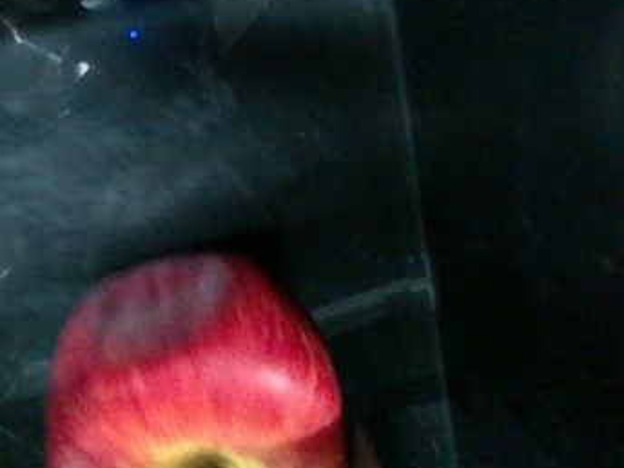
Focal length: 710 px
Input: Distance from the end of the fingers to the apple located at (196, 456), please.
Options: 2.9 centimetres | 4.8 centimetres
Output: 2.9 centimetres
